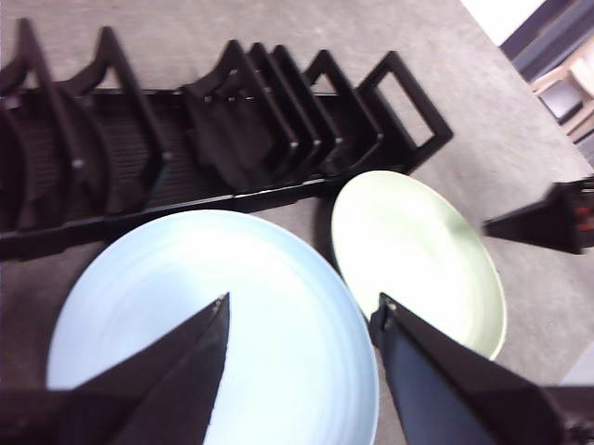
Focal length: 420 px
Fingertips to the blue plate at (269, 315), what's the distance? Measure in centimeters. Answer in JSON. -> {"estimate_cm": 19.1}
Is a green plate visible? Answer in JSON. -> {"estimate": true}
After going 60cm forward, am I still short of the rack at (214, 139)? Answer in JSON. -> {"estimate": false}
